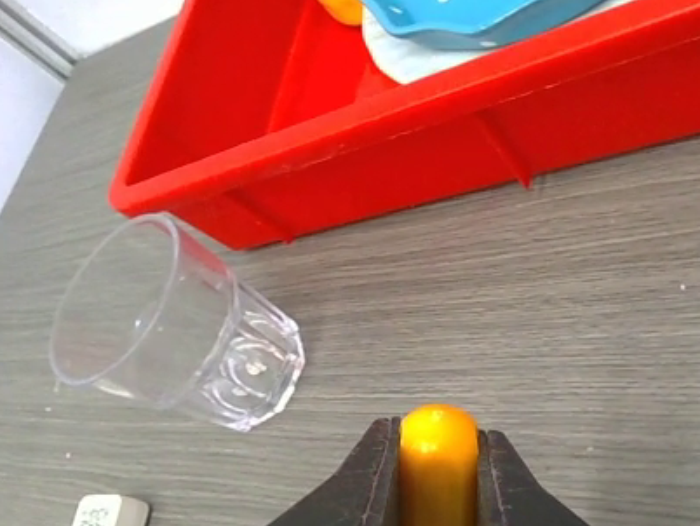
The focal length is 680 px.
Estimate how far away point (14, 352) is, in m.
0.520
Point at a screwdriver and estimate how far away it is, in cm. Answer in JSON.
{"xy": [439, 450], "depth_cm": 12.2}
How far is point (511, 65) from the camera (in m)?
0.234
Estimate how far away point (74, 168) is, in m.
0.603
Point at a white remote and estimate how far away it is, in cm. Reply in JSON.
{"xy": [110, 523], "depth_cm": 34.2}
